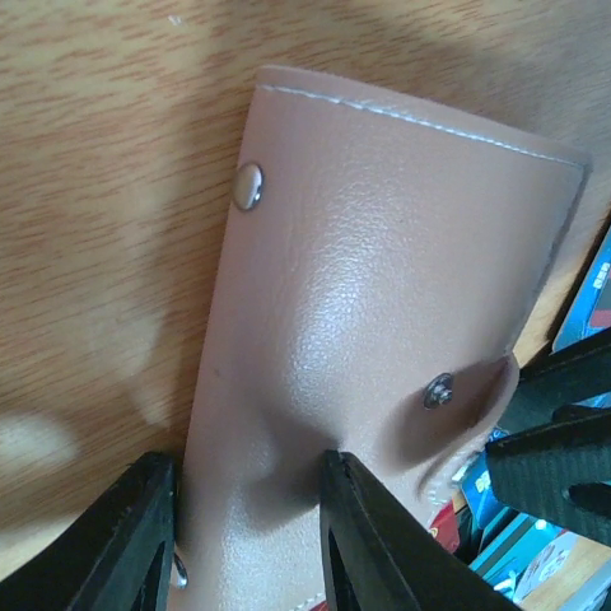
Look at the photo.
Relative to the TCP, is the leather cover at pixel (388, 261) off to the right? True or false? True.
